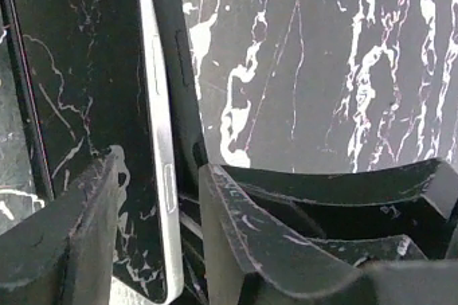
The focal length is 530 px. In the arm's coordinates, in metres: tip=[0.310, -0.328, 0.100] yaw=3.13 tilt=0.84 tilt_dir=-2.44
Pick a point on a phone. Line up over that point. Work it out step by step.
Phone: at (86, 46)
Spot straight below the gripper: (64, 117)
Error right in the picture ≈ 0.003 m
Error up in the picture ≈ 0.028 m
Picture right, in the arm's axes = (cos(yaw), sin(yaw)) = (cos(3.13), sin(3.13)) = (-1.000, 0.012)
Picture up, in the arm's axes = (-sin(yaw), cos(yaw)) = (-0.012, -1.000)
Move = error right × picture right + error up × picture up = 0.003 × (-1.000, 0.012) + 0.028 × (-0.012, -1.000) = (-0.003, -0.028) m
New position = tip + move = (0.310, -0.328) + (-0.003, -0.028) = (0.307, -0.356) m
Distance to move = √((-0.003)² + (-0.028)²) = 0.028 m
Lined up before moving (within 0.02 m)? 0.028 ≥ 0.02, so no
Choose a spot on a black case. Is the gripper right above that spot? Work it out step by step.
Black case: at (173, 19)
Spot straight below the gripper: (64, 117)
Error right in the picture ≈ 0.015 m
Error up in the picture ≈ 0.040 m
Picture right, in the arm's axes = (cos(yaw), sin(yaw)) = (cos(3.13), sin(3.13)) = (-1.000, 0.012)
Picture up, in the arm's axes = (-sin(yaw), cos(yaw)) = (-0.012, -1.000)
Move = error right × picture right + error up × picture up = 0.015 × (-1.000, 0.012) + 0.040 × (-0.012, -1.000) = (-0.015, -0.040) m
New position = tip + move = (0.310, -0.328) + (-0.015, -0.040) = (0.295, -0.368) m
Distance to move = √((-0.015)² + (-0.040)²) = 0.043 m
Lined up (within 0.02 m)? 0.043 ≥ 0.02, so no
